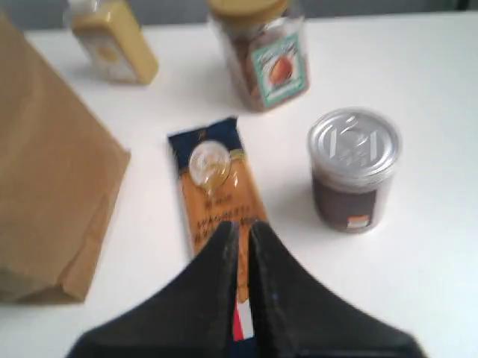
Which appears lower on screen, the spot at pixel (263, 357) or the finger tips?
the spot at pixel (263, 357)

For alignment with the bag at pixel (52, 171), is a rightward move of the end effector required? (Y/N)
N

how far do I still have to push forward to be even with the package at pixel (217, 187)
28.4 cm

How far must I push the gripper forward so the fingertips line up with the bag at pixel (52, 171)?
22.5 cm

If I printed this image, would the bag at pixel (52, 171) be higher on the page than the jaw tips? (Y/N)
Y

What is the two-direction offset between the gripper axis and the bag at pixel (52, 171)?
17.3 cm to the left, 5.5 cm down

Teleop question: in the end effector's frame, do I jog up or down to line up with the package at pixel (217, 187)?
down

